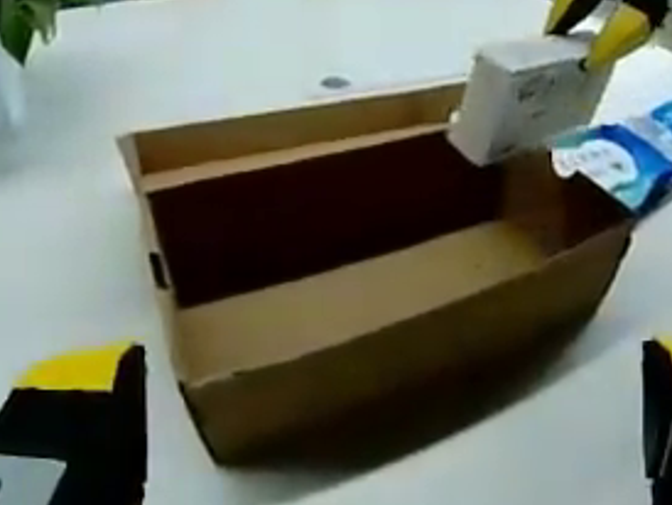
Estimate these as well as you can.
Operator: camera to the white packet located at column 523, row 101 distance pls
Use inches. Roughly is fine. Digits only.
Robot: 10
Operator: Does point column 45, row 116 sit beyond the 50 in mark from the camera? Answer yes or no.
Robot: no
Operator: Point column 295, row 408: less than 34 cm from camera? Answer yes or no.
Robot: yes
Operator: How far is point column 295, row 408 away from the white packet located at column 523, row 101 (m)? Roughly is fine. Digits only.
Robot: 0.20
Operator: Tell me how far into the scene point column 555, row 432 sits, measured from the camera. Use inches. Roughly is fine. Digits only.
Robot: 11
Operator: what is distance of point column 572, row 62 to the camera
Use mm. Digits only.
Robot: 257
